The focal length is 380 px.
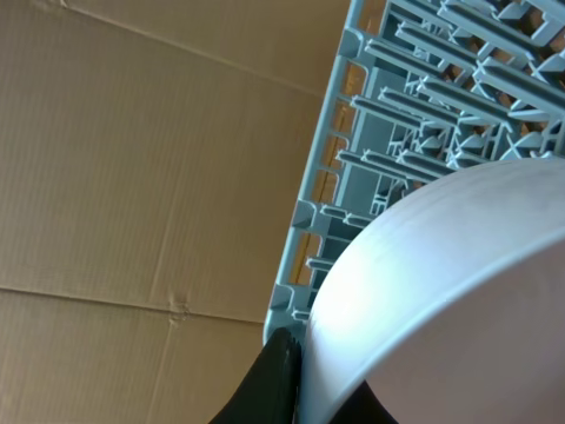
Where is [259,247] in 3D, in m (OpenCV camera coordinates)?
(-0.036, 0.057, 0.617)

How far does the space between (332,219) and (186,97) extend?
0.948 ft

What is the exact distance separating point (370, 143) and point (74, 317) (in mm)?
479

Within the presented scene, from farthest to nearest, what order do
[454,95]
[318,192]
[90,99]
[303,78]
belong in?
[303,78]
[90,99]
[318,192]
[454,95]

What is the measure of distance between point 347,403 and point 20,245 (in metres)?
0.593

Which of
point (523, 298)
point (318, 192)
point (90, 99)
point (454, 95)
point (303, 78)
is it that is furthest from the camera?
point (303, 78)

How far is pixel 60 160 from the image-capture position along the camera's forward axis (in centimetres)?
52.3

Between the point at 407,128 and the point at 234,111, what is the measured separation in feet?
0.905

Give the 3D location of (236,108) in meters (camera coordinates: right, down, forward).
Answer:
(-0.068, -0.153, 0.573)

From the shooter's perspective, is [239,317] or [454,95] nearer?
[454,95]

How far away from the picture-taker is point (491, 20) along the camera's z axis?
0.260 metres

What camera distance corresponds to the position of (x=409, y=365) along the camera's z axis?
12.1 centimetres

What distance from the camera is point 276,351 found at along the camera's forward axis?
7.9 centimetres

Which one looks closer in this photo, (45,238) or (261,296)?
(45,238)

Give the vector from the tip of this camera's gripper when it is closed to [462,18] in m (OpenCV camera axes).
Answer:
(0.119, -0.166, 0.159)

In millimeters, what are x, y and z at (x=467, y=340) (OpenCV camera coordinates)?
(61, 43, 123)

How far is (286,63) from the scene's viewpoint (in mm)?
581

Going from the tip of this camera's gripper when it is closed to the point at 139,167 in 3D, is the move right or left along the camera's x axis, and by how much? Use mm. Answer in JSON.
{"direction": "left", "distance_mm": 205}

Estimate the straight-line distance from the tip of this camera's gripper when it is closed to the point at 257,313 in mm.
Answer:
558

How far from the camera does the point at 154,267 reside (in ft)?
1.900

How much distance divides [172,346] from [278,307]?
0.269m

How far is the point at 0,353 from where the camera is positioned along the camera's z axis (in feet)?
1.780

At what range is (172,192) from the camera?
568mm

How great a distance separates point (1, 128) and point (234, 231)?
1.088ft

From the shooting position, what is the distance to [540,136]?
0.243 meters

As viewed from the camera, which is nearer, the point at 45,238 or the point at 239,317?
the point at 45,238

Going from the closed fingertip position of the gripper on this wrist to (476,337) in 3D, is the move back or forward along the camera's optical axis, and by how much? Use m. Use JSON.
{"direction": "forward", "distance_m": 0.028}
